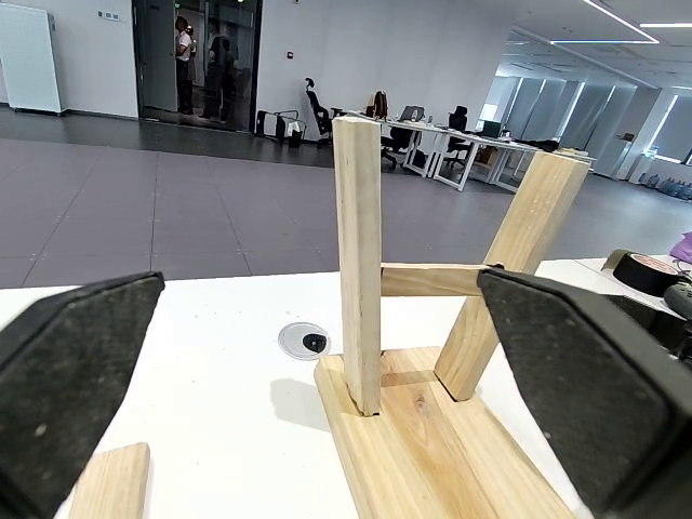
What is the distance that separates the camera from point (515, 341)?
0.079 metres

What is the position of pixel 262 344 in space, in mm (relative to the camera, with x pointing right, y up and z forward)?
(-86, -78, 352)

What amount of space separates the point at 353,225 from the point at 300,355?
19.1cm

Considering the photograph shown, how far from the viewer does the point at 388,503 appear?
0.691 feet

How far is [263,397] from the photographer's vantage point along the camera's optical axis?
29.2 centimetres

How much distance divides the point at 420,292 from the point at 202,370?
0.694ft

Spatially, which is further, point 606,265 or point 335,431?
point 606,265

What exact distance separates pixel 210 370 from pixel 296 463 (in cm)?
12.1

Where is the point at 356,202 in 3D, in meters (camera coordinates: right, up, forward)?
(0.008, 0.042, 0.195)

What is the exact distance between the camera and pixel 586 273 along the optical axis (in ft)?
2.408

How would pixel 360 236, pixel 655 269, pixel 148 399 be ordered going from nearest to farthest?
pixel 360 236, pixel 148 399, pixel 655 269

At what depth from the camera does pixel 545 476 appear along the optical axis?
27.1 centimetres

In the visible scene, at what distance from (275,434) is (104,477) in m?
0.113

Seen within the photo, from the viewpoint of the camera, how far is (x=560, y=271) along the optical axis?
711mm

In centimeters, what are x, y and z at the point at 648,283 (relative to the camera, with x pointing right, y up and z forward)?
(63.4, -2.5, 67.6)

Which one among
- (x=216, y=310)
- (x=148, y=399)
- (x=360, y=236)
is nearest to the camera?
(x=360, y=236)

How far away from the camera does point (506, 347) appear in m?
0.083

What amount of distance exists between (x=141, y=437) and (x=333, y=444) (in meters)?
0.143

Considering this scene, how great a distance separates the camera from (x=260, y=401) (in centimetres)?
28.6

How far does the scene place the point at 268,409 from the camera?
0.926 feet

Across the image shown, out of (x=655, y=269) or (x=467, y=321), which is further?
(x=655, y=269)

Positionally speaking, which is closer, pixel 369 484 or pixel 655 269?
pixel 369 484

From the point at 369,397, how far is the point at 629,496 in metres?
0.220
